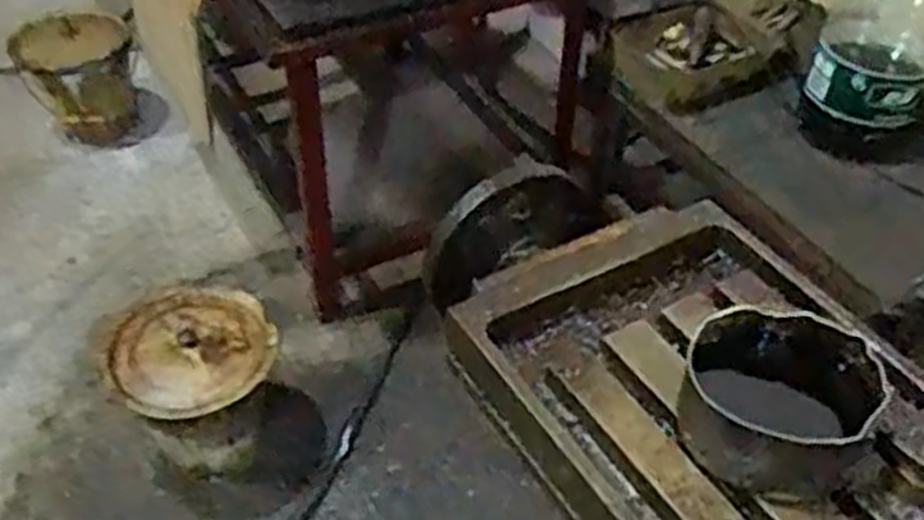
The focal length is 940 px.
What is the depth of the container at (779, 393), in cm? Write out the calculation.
Edges: (678, 396), (892, 396)
Physical span ~ 12.6 cm
Span in the image = 892 - 678 = 214 px
Depth = focal length * physical span / span in the image = 940 * 12.6 / 214 = 55.3 cm
